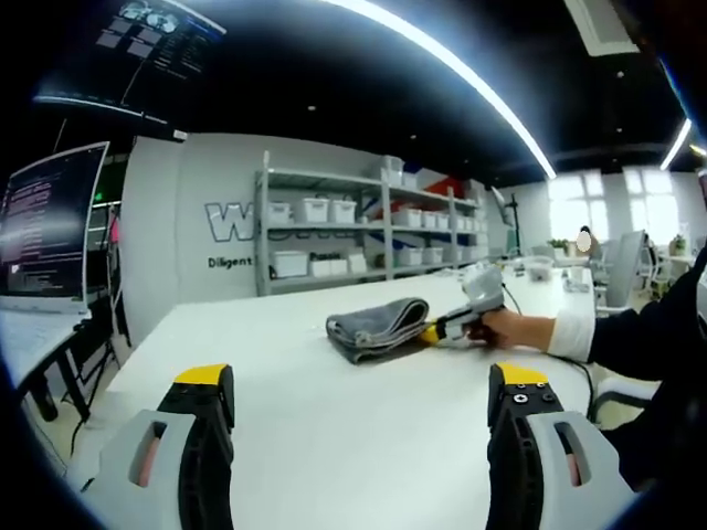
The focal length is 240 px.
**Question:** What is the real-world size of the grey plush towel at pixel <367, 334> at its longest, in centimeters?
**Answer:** 17.8 centimeters

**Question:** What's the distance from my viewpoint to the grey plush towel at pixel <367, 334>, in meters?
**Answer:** 0.400 meters

